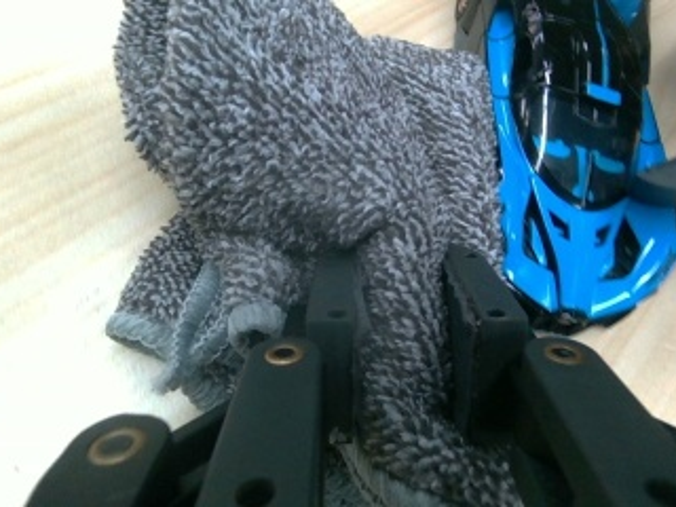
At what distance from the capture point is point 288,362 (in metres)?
0.066

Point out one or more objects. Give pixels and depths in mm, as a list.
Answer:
- grey terry cloth (328, 159): 82 mm

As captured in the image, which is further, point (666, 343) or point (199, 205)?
point (666, 343)

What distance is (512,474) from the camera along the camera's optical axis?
0.072 m

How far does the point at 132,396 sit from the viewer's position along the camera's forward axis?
4.24 inches

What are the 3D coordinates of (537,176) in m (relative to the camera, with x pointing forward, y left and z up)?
(0.126, -0.056, 0.022)

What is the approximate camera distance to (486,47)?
14.3cm

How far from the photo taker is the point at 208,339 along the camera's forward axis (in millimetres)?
88

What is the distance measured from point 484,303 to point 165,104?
63 mm

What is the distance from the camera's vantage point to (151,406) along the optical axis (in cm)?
10.4

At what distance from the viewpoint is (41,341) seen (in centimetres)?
10.8

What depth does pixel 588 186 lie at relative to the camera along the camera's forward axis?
5.01 inches

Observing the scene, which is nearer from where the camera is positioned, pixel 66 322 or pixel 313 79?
pixel 313 79

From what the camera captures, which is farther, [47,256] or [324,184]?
[47,256]

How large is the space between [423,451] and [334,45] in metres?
0.075

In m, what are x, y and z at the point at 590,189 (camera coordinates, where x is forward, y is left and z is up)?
(0.127, -0.072, 0.018)

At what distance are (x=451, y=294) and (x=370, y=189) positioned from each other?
24 millimetres

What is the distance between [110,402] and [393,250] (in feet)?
0.247
